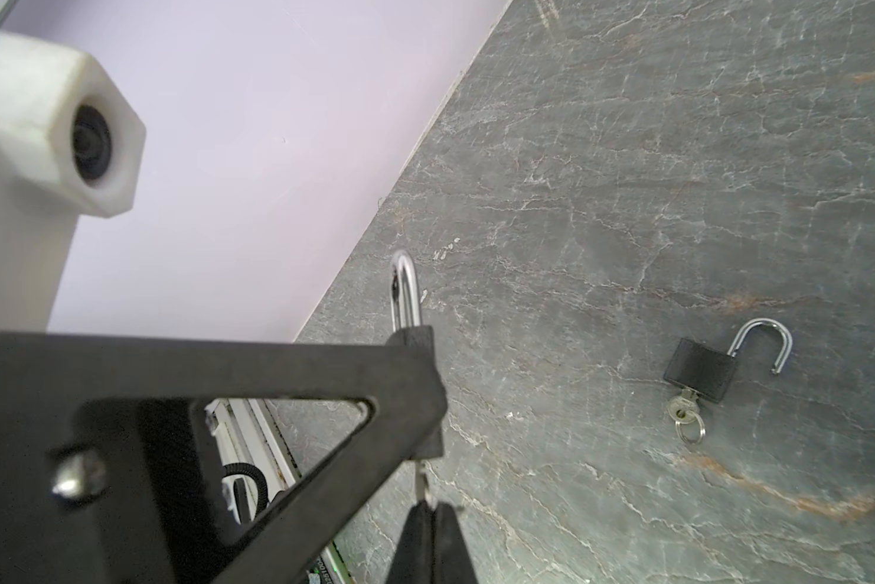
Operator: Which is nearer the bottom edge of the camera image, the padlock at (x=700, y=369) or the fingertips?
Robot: The fingertips are nearer the bottom of the camera image than the padlock at (x=700, y=369).
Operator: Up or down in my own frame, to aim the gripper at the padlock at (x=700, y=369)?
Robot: Shift down.
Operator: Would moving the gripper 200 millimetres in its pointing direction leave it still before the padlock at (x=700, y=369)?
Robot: nope
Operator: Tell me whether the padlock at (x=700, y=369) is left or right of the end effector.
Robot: The answer is right.
